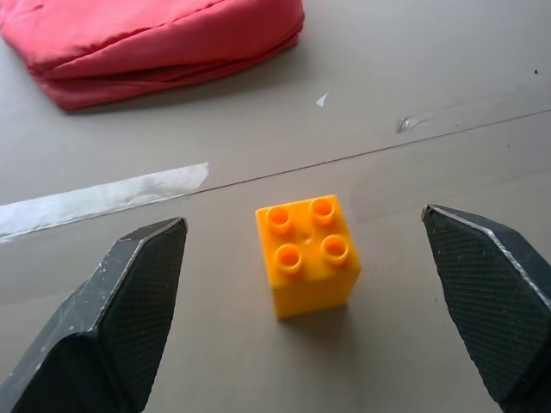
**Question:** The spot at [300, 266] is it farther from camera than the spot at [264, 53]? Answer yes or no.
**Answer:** no

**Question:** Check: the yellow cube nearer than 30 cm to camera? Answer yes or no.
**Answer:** yes

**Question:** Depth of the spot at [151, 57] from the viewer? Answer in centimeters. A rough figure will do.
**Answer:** 22 cm

